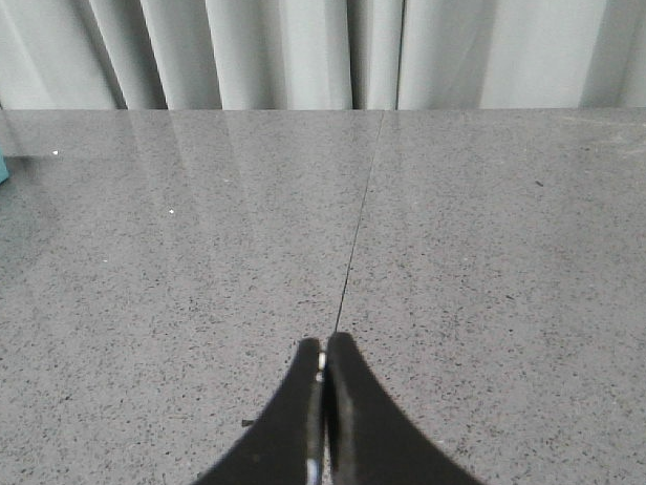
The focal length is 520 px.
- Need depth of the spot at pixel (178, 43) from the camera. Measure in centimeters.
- Somewhere near 69.9 cm.
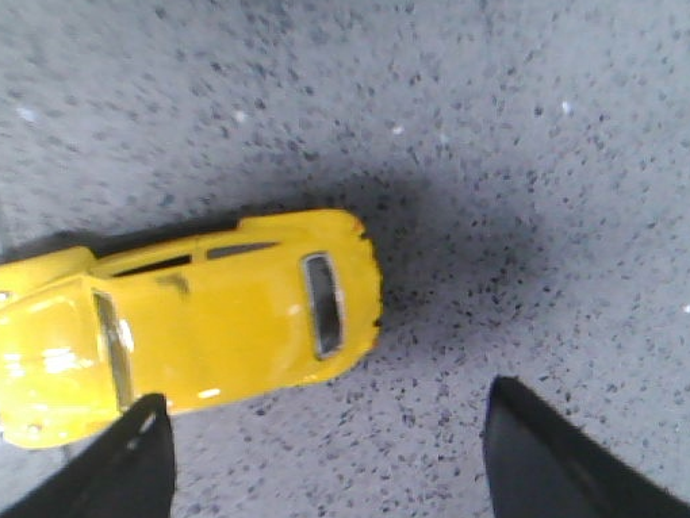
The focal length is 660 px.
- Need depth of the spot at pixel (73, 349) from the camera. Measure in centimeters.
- Somewhere near 14.9 cm.
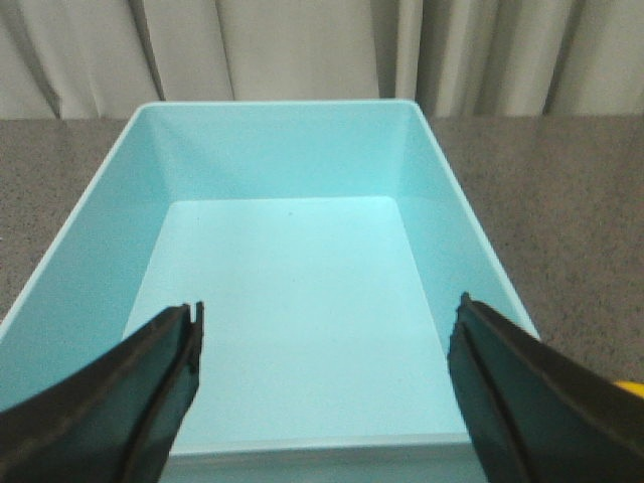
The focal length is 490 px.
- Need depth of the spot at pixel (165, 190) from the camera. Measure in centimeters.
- Somewhere near 46.5 cm.
